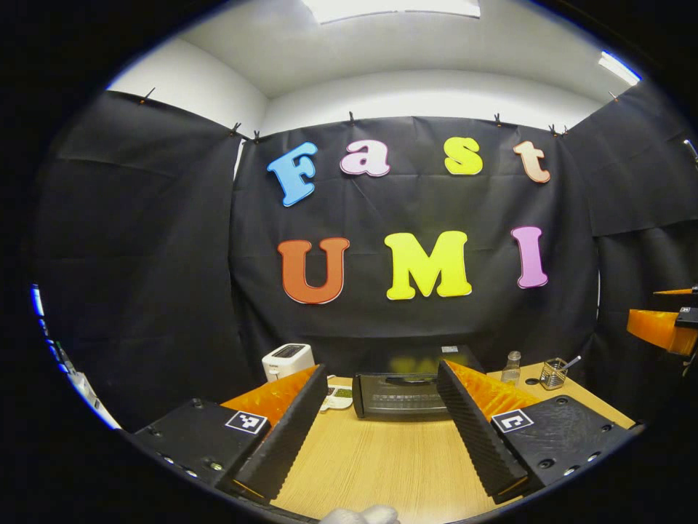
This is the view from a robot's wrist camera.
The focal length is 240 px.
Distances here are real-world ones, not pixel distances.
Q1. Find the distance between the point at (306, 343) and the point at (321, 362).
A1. 4.2 inches

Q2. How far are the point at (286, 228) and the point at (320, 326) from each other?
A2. 19.1 inches

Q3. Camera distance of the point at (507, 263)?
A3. 30.4 inches

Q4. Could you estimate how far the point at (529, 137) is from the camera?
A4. 30.5 inches

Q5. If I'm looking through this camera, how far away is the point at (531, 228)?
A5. 29.5 inches

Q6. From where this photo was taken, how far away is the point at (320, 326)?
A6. 34.9 inches

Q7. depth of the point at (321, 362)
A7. 33.8 inches

